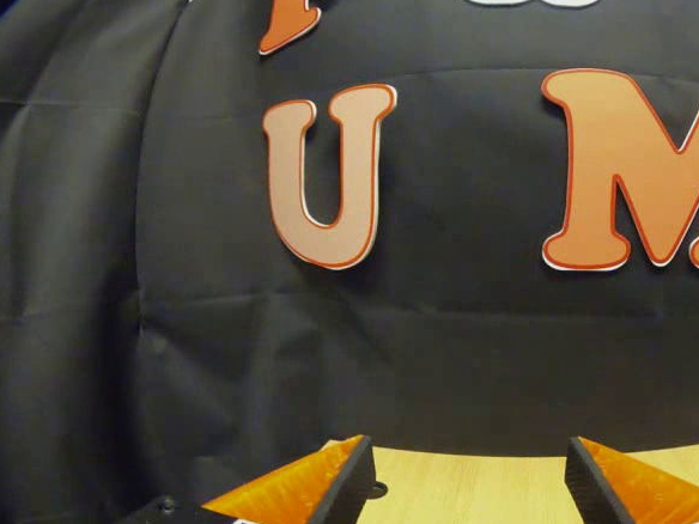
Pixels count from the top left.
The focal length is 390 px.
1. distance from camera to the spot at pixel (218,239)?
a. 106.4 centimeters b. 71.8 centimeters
b.
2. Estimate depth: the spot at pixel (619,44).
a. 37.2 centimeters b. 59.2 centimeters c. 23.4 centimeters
a.
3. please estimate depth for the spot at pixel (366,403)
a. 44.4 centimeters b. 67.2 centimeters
b.
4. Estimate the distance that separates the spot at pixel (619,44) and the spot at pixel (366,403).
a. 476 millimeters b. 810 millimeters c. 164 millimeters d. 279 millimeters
b.
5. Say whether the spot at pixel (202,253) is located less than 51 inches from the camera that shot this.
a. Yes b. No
a.
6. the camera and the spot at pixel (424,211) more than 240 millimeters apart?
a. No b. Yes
b.
